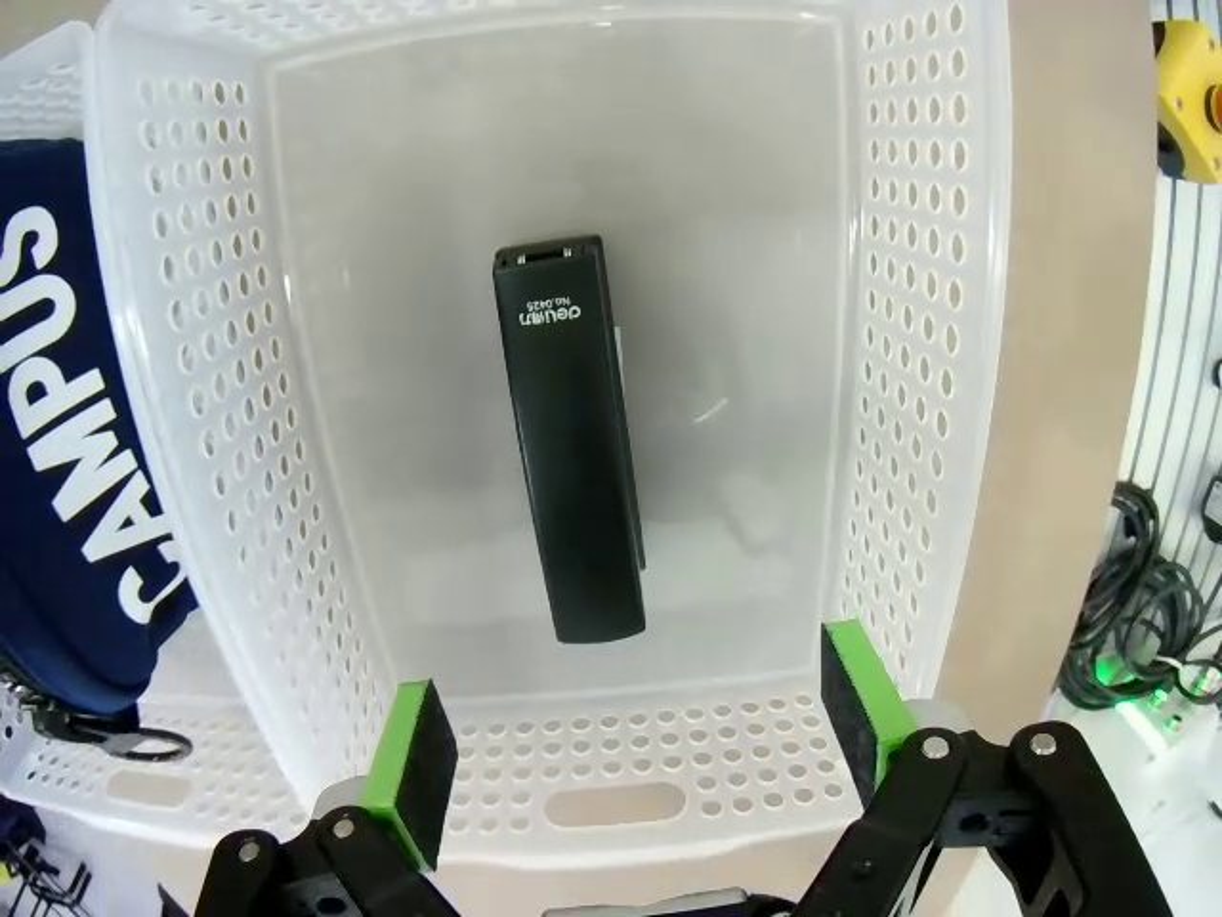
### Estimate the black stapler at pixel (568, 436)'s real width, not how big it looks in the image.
About 2.9 centimeters.

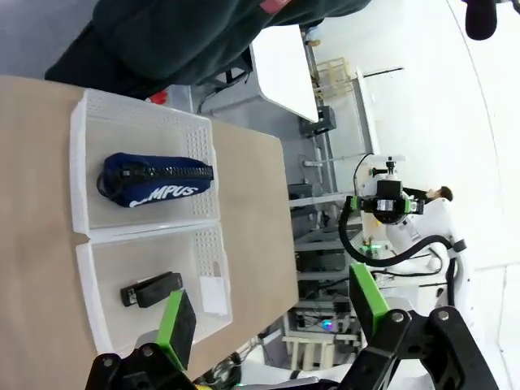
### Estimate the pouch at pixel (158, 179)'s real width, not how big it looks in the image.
About 8.2 centimeters.

